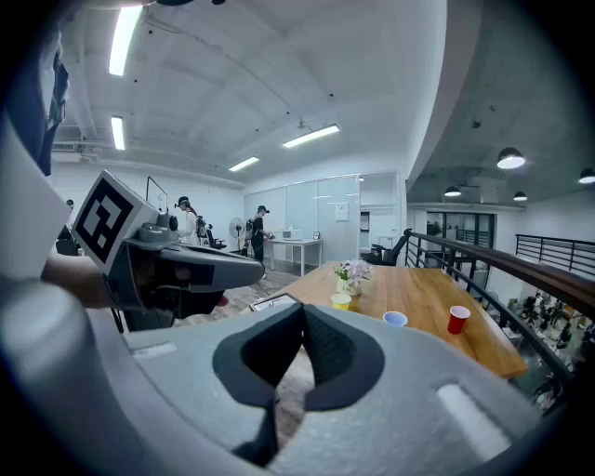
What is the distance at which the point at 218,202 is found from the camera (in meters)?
4.875

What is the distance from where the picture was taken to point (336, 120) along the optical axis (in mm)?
2546

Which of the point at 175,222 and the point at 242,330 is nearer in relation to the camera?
the point at 242,330

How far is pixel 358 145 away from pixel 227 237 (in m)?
5.262

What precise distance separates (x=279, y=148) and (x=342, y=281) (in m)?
4.240

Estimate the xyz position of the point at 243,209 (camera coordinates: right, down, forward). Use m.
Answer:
(-2.403, -1.093, 5.636)

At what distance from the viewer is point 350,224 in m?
3.360

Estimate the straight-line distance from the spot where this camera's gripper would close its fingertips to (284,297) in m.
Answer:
0.584

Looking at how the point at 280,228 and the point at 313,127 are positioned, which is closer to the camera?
the point at 313,127

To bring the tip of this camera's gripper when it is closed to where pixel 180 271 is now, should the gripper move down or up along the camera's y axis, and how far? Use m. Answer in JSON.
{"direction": "up", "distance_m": 0.024}

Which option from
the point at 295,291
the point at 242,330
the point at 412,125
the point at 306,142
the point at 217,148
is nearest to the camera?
the point at 242,330

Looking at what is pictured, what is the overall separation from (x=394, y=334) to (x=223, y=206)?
5.914 meters

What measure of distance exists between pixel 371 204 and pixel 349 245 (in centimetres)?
197.1

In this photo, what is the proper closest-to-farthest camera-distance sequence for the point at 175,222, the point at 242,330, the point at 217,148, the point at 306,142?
the point at 242,330
the point at 175,222
the point at 306,142
the point at 217,148

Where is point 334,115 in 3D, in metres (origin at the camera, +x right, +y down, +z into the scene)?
(0.729, -2.557, 2.417)

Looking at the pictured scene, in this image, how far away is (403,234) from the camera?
269.0cm

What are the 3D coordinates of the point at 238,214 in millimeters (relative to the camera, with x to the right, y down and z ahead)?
(-2541, -876, 5487)

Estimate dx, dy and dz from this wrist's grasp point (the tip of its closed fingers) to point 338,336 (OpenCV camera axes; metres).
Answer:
(0.028, 0.002, -0.041)

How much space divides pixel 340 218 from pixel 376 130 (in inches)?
93.70

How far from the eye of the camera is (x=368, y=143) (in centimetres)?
288.1

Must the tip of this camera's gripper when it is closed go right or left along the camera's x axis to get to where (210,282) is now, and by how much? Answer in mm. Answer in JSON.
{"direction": "left", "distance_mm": 65}

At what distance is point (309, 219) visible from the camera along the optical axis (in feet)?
12.890

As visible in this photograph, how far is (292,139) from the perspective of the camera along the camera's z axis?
258.4 centimetres

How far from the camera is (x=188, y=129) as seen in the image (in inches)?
103.09

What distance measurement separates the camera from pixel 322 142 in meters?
3.225

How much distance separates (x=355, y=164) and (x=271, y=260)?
10.960ft

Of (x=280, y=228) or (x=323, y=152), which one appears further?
(x=280, y=228)
